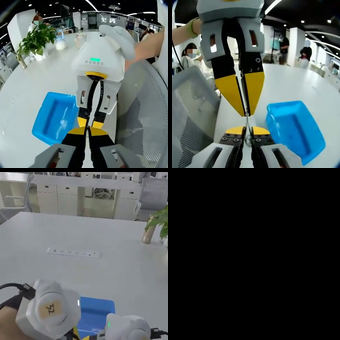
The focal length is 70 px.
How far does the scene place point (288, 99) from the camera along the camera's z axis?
29.0cm

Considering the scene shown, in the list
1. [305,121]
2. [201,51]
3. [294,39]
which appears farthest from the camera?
[294,39]

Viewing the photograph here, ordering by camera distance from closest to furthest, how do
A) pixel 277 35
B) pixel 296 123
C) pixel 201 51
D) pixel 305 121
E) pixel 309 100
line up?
pixel 201 51 < pixel 305 121 < pixel 296 123 < pixel 309 100 < pixel 277 35

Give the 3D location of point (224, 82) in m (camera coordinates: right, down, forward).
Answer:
(-0.028, -0.002, 0.063)

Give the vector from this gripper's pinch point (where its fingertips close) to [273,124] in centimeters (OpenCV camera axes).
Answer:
(5.0, 1.3, 2.0)

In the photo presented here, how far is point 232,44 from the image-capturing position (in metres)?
3.57

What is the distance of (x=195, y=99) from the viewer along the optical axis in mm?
162

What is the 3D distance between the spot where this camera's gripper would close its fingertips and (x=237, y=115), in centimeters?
9.5

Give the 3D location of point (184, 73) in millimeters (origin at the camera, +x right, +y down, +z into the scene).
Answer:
(-198, -35, 136)

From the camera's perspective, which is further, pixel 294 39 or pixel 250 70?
pixel 294 39

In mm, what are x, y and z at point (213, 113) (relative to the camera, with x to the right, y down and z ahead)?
(-137, 94, 197)

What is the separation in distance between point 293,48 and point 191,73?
416.6 centimetres

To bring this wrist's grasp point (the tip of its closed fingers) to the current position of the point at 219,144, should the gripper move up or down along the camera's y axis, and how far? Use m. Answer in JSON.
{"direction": "up", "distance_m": 0.018}

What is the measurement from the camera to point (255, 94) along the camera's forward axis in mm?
74

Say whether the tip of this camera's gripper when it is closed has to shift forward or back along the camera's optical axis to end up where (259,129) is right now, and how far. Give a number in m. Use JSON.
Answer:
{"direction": "back", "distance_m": 0.032}

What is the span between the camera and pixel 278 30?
4.786ft

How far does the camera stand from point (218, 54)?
0.06 m

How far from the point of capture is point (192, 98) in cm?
15.2

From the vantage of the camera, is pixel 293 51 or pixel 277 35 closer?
pixel 277 35

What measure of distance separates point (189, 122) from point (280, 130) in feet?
0.81

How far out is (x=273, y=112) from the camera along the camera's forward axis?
192 millimetres

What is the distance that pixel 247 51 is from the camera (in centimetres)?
7.0

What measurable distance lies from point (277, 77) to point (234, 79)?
0.45m

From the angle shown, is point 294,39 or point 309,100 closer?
point 309,100

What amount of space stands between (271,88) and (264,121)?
183 mm

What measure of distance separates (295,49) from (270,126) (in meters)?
3.98

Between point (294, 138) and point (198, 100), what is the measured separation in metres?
0.30
